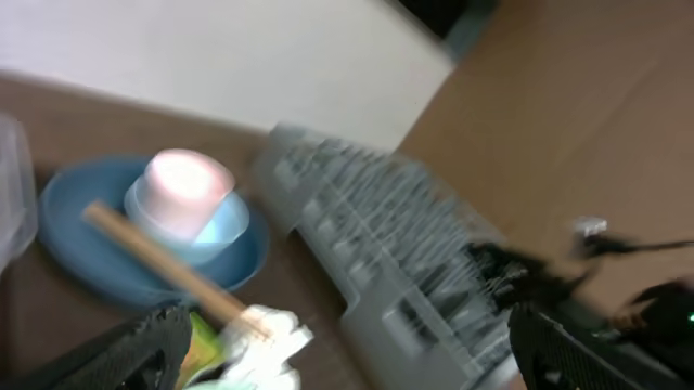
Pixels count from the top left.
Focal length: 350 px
1. Does the dark blue plate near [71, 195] appear on the right-hand side relative to the gripper? Write 1 for yes and 0 for no.
0
2. Along the approach axis, how far is the dark blue plate ahead of the jaws? Answer in a sentence.
Moving straight along its axis, the tool tip reaches the level of the dark blue plate after 22.1 centimeters.
